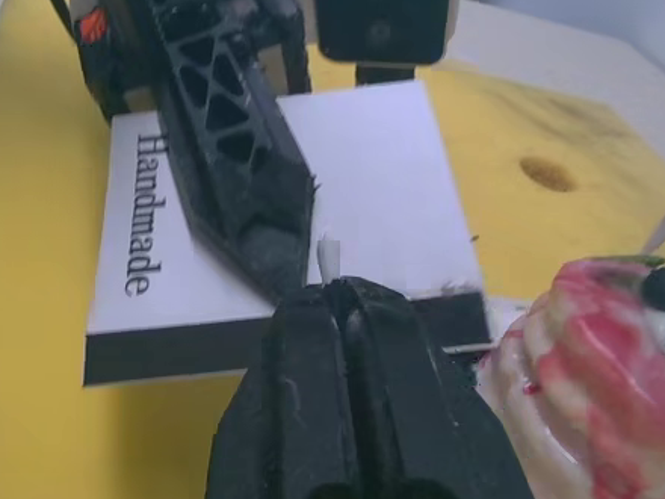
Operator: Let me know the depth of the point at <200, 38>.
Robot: 15.3 cm.
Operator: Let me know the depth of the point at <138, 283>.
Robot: 12.9 cm.
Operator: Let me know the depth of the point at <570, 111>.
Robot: 51.0 cm.
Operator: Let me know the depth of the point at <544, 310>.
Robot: 20.5 cm.
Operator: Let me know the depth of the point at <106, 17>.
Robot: 14.7 cm.
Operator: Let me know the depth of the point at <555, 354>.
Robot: 19.2 cm.
